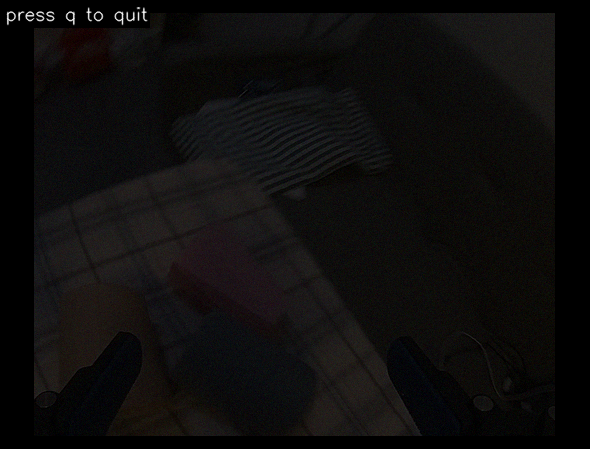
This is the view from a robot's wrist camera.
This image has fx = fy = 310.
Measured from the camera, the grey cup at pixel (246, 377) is 18.8 cm away.
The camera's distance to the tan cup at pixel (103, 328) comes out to 15.9 cm.
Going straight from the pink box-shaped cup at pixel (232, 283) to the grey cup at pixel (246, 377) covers 7.8 cm.
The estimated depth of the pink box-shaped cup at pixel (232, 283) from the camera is 23.7 cm.
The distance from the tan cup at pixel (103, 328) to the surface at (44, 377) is 10.9 cm.
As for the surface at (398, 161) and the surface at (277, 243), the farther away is the surface at (398, 161).
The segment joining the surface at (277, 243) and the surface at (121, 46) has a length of 141.1 cm.
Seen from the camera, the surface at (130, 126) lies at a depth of 102.0 cm.
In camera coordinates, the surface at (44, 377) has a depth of 16.9 cm.
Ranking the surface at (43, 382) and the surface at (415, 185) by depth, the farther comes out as the surface at (415, 185).
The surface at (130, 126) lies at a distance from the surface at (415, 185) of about 102.6 cm.
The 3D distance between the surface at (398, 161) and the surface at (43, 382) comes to 88.6 cm.
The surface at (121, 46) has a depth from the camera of 110.7 cm.
